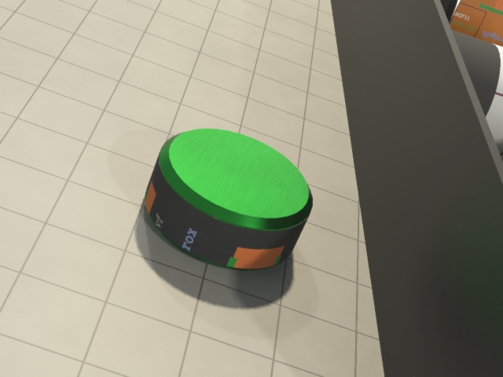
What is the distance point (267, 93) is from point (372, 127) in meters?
0.092

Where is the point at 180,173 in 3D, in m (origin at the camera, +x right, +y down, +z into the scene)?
(-0.035, -0.007, 0.485)

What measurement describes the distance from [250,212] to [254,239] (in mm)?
13

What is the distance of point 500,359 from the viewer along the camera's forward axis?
0.361m

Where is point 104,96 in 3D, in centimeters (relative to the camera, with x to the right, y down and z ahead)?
(-9.0, -5.6, 59.2)

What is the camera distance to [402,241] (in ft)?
1.642

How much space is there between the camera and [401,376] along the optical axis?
1.471 feet

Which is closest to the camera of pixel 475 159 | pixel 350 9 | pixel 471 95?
pixel 475 159

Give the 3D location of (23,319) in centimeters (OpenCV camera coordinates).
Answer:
(-9.7, 5.6, 41.7)

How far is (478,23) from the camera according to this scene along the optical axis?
0.686 meters

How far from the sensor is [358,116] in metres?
0.654

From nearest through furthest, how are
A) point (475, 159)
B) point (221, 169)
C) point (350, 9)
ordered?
1. point (475, 159)
2. point (221, 169)
3. point (350, 9)

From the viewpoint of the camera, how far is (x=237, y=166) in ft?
1.672

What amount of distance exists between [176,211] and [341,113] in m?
0.235

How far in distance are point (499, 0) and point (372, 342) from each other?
30.8 centimetres

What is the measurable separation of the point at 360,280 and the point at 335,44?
1.004ft

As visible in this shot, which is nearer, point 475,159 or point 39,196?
point 475,159

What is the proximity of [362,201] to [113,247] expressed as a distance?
6.91 inches

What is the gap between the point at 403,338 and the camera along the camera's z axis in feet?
1.508

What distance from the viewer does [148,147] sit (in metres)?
0.563

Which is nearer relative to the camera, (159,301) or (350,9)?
(159,301)

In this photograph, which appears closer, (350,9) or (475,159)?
(475,159)

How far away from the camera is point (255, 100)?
0.657m
